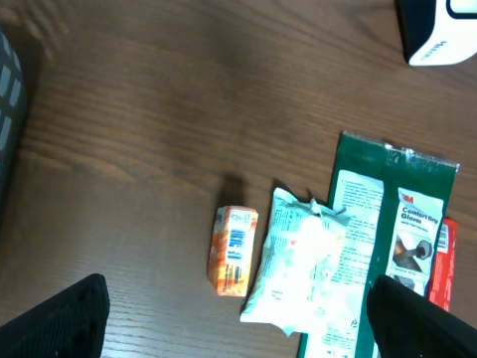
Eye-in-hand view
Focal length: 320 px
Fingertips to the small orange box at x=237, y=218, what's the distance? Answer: 7.1 in
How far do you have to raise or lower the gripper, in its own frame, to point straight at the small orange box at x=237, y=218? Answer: down by 3.1 in
